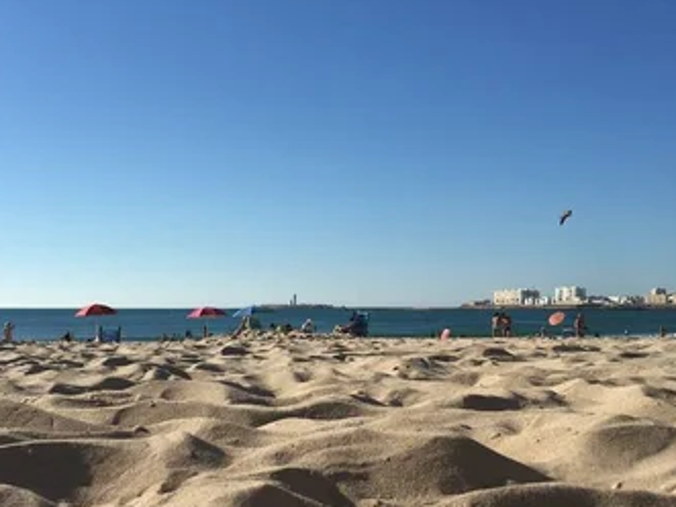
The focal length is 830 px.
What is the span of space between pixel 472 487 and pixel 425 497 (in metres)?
0.14

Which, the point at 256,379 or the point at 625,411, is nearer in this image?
the point at 625,411

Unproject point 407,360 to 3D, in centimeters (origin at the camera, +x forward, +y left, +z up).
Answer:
(547, -45, -71)

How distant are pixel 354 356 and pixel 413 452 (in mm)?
4276

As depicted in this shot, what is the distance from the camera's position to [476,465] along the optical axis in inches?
88.5

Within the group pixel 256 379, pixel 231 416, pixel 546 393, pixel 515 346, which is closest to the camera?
pixel 231 416

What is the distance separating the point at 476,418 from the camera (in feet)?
9.98

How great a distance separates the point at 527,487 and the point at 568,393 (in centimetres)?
190

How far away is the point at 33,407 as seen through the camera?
306 cm

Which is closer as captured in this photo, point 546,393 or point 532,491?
point 532,491

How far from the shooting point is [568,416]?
9.70 feet

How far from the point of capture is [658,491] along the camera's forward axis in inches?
80.1

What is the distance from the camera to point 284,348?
789 cm

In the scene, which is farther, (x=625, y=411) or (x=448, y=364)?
(x=448, y=364)

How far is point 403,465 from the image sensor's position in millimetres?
2224

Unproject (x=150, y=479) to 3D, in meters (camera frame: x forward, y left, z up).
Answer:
(2.21, 0.51, -0.62)

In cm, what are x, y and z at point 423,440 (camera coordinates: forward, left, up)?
(234, -24, -53)

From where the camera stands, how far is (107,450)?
2.40m

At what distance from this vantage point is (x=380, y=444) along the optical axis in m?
2.38

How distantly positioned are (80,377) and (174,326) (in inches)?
1774

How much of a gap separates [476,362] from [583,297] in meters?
76.4

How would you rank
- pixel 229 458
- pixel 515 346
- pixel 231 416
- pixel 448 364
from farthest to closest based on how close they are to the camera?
pixel 515 346 > pixel 448 364 > pixel 231 416 > pixel 229 458

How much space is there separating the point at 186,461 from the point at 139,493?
0.67 ft
